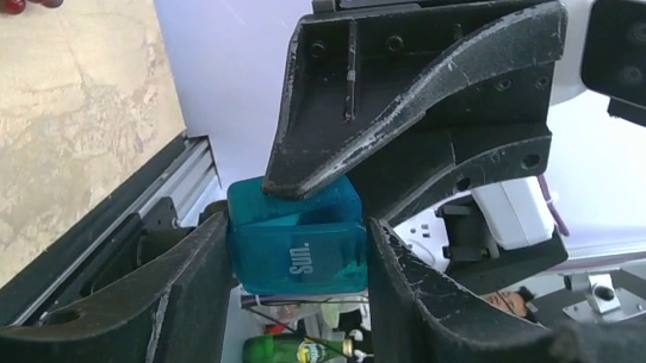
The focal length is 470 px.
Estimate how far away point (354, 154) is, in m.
0.142
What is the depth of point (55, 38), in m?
0.430
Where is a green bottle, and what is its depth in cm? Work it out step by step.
Pixel: (272, 354)
Endpoints: (243, 355), (351, 355)
Apparent size = 351 - 243 = 108 px
Physical size ≈ 18.5 cm
Depth = focal length × physical size / apparent size = 470 × 18.5 / 108 = 80.5 cm
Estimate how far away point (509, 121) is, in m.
0.192
